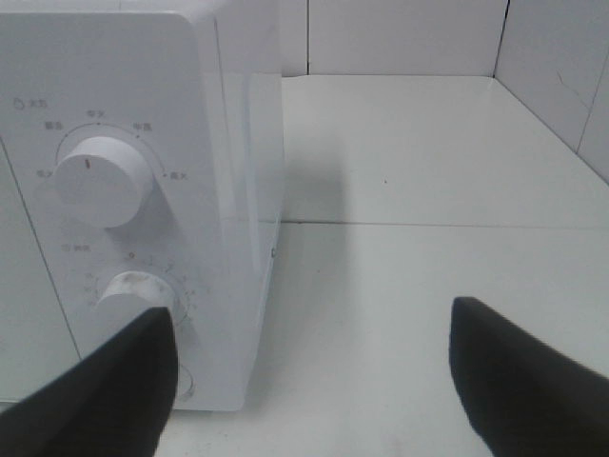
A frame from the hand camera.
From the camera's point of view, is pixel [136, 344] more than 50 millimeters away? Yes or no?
Yes
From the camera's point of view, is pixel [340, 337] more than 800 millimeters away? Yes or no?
No
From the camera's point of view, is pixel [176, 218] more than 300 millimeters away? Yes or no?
No
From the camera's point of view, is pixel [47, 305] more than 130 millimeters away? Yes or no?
Yes
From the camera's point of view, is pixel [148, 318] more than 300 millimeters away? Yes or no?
No
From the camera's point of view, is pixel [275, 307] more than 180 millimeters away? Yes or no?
Yes
